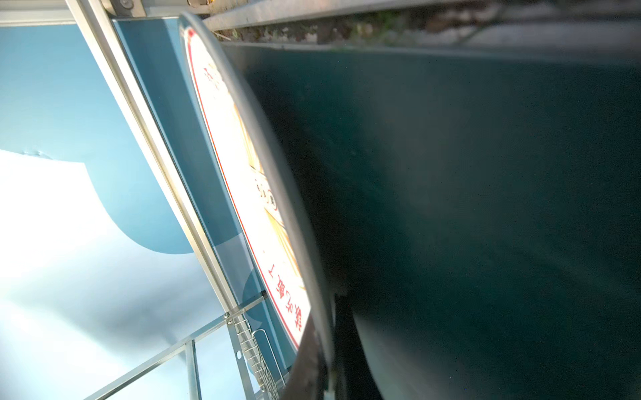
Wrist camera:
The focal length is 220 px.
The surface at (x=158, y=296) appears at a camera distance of 49.6 cm.
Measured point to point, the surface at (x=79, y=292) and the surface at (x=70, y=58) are 38.0 cm apart.
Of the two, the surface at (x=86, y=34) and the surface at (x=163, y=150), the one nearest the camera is the surface at (x=86, y=34).
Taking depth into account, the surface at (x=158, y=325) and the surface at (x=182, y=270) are 15.8 cm apart.
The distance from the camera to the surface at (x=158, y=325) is 53.0 cm.
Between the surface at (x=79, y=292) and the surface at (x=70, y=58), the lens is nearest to the surface at (x=70, y=58).
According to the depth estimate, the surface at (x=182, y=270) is 49.6 cm from the camera.
